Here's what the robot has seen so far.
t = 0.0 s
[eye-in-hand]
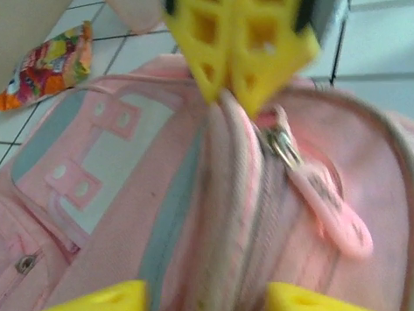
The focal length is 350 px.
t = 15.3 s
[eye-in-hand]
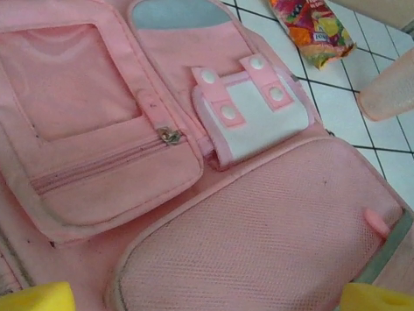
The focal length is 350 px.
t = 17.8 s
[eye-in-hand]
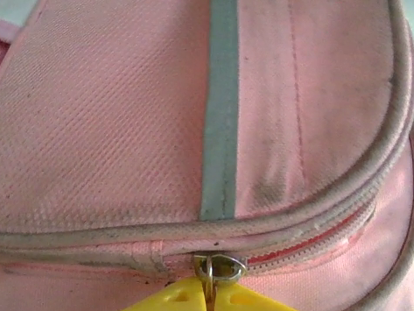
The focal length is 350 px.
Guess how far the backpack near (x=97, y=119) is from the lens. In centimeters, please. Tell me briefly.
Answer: Estimated at 11 cm.
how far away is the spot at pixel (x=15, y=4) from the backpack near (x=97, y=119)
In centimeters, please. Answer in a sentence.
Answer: That's roughly 11 cm.
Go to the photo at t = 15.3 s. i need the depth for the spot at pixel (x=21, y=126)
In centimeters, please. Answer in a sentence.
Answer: It's 18 cm away.
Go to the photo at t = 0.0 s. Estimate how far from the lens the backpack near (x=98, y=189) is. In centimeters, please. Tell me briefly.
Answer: Somewhere near 23 cm.
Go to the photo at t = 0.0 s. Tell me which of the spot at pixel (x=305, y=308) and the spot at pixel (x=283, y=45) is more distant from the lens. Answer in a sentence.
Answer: The spot at pixel (x=283, y=45) is more distant.
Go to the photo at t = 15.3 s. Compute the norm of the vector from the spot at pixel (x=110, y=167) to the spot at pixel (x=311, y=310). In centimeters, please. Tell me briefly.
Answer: About 14 cm.
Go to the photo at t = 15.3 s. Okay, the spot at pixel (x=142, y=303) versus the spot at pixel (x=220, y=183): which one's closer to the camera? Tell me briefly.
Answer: The spot at pixel (x=142, y=303), by the look of it.
